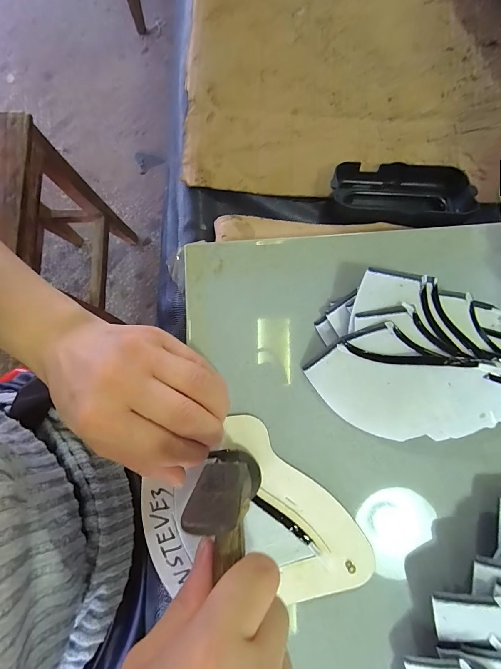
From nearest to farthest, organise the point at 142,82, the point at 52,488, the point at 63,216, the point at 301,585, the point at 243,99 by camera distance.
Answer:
the point at 301,585 < the point at 52,488 < the point at 243,99 < the point at 63,216 < the point at 142,82

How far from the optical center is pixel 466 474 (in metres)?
0.204

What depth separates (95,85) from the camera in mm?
1100

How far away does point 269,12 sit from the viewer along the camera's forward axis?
307 millimetres

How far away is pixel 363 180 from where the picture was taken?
0.272 m

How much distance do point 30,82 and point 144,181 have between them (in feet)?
1.956

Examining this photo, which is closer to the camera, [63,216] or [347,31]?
[347,31]

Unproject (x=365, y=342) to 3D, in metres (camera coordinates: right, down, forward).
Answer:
(0.072, 0.005, 0.196)

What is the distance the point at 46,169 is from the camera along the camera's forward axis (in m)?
0.630

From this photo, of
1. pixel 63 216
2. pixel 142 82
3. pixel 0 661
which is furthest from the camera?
pixel 142 82

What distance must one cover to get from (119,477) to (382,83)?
17.96 inches

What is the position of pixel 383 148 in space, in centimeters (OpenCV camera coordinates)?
(12.1, -16.8, 28.6)

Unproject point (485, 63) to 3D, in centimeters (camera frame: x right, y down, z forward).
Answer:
(22.1, -25.5, 29.7)

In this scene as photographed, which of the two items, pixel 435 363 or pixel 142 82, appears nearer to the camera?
pixel 435 363

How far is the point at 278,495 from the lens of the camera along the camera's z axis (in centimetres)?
20.0

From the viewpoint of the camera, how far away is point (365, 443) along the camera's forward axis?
0.208 m

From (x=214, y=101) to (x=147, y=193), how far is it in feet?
2.877

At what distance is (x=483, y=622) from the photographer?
0.167 metres

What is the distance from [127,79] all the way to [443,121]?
48.59 inches

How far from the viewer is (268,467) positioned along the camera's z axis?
0.203m

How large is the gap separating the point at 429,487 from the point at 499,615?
2.49 inches

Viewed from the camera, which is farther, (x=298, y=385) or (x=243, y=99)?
(x=243, y=99)

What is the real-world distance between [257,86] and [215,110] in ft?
0.149
